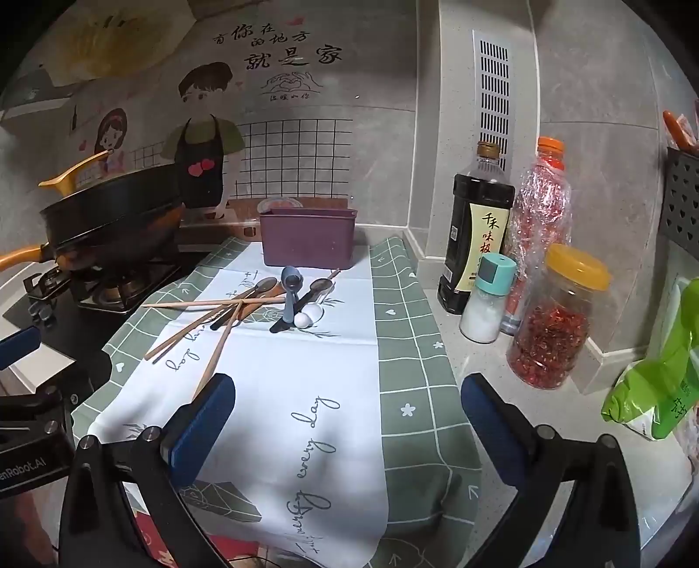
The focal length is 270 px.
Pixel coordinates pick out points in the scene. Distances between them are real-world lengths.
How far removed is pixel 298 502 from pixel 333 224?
43.1 cm

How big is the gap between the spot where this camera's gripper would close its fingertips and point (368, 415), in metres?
0.128

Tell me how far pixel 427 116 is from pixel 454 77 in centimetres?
11.7

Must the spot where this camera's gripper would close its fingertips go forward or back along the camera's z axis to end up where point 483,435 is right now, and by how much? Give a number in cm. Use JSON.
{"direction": "back", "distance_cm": 4.9}

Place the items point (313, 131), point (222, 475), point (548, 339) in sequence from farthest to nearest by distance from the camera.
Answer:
1. point (313, 131)
2. point (548, 339)
3. point (222, 475)

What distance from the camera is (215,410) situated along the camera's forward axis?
0.083 metres

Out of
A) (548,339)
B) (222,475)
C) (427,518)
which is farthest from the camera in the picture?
(548,339)

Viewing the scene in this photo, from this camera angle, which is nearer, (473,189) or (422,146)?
(473,189)

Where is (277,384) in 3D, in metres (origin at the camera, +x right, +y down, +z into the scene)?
(-0.073, 0.091, 0.261)

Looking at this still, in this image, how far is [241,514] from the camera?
0.443 feet

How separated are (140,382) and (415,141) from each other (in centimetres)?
66.6

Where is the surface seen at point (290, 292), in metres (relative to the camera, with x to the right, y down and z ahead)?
(-0.091, -0.006, 0.414)

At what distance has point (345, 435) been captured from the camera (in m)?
0.213

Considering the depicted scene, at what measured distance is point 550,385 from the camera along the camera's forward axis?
0.807ft

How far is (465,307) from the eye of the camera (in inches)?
14.03

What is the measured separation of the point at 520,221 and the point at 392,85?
43.0cm

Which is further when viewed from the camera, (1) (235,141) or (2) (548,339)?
(1) (235,141)

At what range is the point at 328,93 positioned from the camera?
476mm

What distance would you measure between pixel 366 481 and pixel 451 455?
73 millimetres

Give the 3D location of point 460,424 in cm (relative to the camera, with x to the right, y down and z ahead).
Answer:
(10.0, 11.5, 20.5)

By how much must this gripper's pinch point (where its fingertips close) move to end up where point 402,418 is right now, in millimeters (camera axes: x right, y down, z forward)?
(48, 76, 96)

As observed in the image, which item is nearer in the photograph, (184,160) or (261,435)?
(261,435)

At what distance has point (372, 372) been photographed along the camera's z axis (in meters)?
0.278

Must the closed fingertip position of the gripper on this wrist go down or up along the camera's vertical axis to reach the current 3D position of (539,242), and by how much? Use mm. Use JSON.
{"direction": "up", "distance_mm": 105}

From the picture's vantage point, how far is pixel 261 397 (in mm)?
243

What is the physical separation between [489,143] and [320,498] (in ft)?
1.440

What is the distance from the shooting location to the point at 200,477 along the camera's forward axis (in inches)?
6.12
